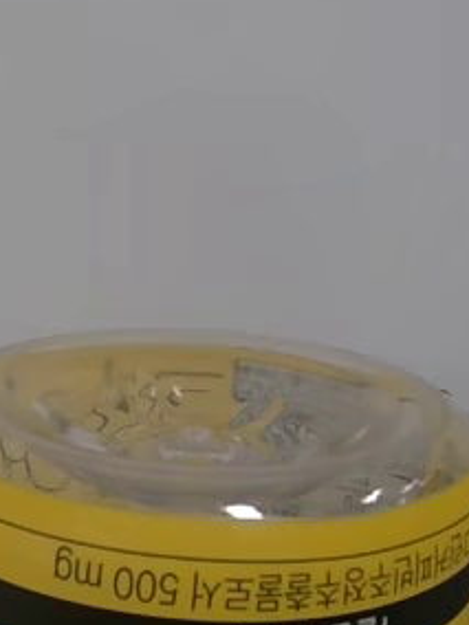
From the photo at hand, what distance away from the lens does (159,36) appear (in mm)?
284

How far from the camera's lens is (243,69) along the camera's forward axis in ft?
0.96

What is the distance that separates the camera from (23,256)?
0.28 meters

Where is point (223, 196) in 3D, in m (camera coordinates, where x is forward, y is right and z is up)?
(0.300, -0.004, 0.040)

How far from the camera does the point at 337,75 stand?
11.93 inches

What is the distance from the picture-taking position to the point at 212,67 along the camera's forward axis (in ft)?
0.95

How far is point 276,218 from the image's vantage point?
0.31 m

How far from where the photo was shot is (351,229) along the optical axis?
0.31m

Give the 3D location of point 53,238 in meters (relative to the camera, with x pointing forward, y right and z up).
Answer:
(0.283, -0.060, 0.025)

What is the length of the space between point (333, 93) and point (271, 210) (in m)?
0.05

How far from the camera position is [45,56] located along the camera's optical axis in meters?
0.27

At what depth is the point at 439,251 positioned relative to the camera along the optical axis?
32.9 centimetres

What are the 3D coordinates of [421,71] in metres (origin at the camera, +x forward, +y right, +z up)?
(0.314, 0.067, 0.087)
